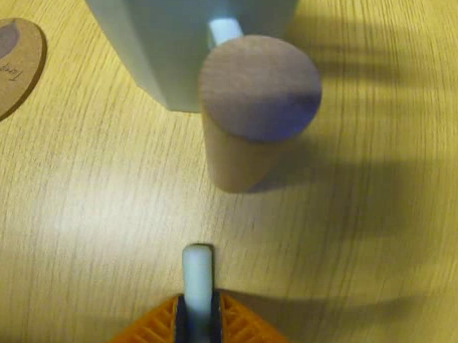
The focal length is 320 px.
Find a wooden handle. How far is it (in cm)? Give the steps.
Position in the image: (258, 77)
Edges: (202, 118), (318, 105)
Size in pixels = √((318 - 202)² + (118 - 105)²) = 117 px
Real size ≈ 1.9 cm
Distance = focal length × real size / size in pixels = 320 × 1.9 / 117 = 5.2 cm
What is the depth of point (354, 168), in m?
0.149
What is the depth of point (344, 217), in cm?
14.6
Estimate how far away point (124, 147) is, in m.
0.155
